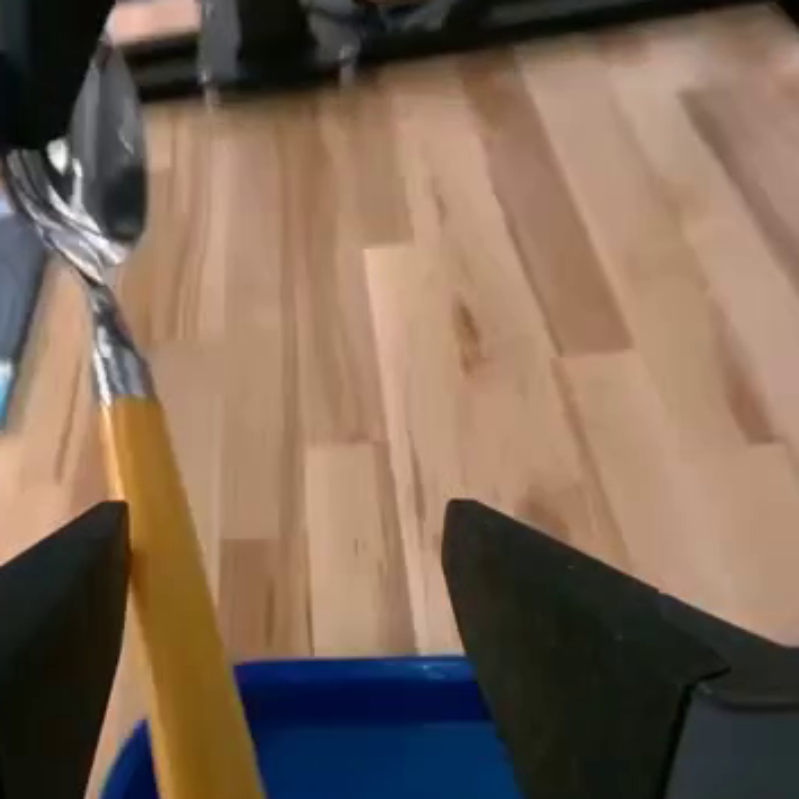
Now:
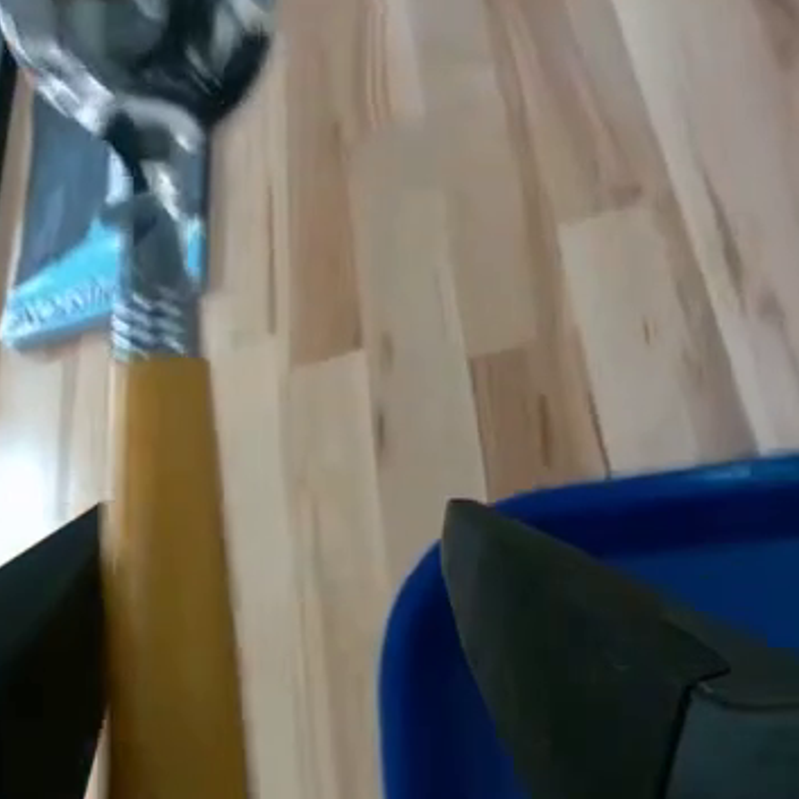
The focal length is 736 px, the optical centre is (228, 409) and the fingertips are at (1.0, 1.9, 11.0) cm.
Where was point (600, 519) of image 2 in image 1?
[295, 693]
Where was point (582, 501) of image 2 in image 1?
[287, 675]
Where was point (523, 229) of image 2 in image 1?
[280, 443]
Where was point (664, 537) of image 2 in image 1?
[343, 713]
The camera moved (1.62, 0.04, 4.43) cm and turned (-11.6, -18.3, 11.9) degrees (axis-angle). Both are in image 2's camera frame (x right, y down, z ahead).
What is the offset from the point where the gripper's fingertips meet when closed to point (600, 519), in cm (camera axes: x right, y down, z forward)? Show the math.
Same point in image 1: (295, 693)
Lens distortion: small, but there's too little parallax to triangulate reliably
Depth by eye ≈ 24.5 cm
Right of the camera = (x - centre x) * depth / focal length = (600 - 228) * 24.5 / 736 = 12.4 cm
Down from the camera = (y - centre y) * depth / focal length = (519 - 409) * 24.5 / 736 = 3.7 cm
From the fingertips = (right, down, depth) - fingertips = (12.4, 3.7, 24.5) - (1.0, 1.9, 11.0) = (11.4, 1.8, 13.5) cm
Between the fingers? no
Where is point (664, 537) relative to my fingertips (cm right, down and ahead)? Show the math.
Same point in image 1: (343, 713)
Lens distortion: small, but there's too little parallax to triangulate reliably
Depth by eye ≈ 24.2 cm
Right of the camera ≈ 14.5 cm
Down from the camera ≈ 4.3 cm
From the fingertips = (right, down, depth) - fingertips = (14.5, 4.3, 24.2) - (1.0, 1.9, 11.0) = (13.5, 2.4, 13.2) cm
Between the fingers? no
